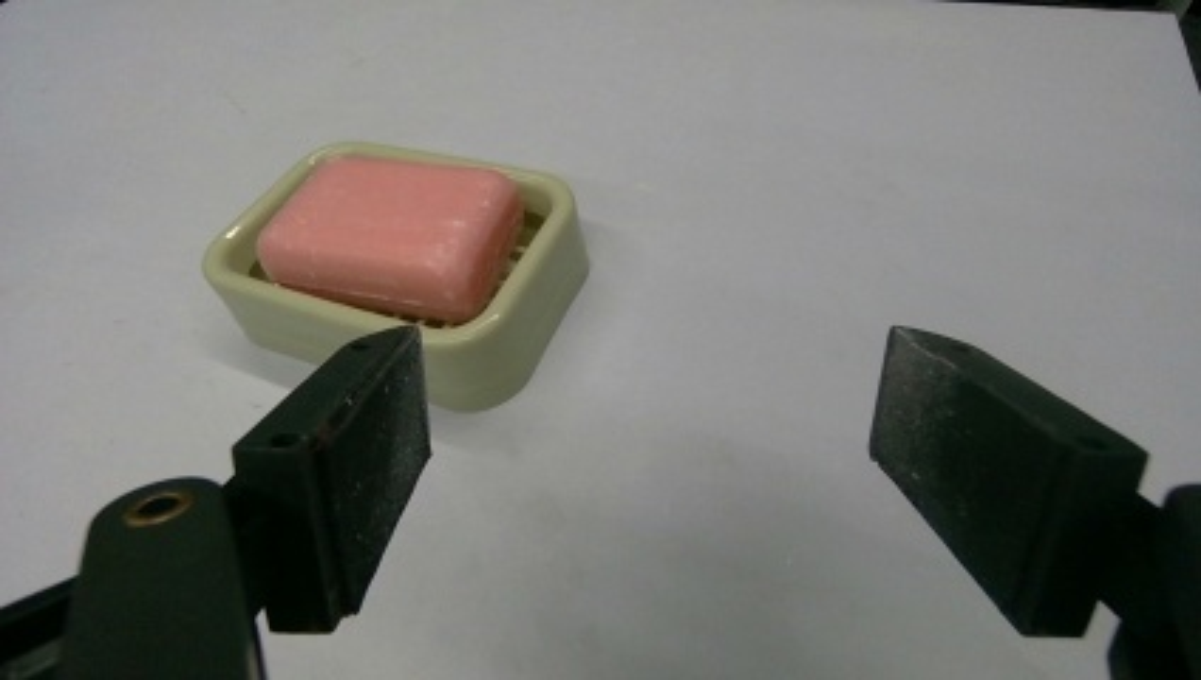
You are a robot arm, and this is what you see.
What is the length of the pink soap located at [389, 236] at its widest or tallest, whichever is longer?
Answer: 7.9 cm, roughly.
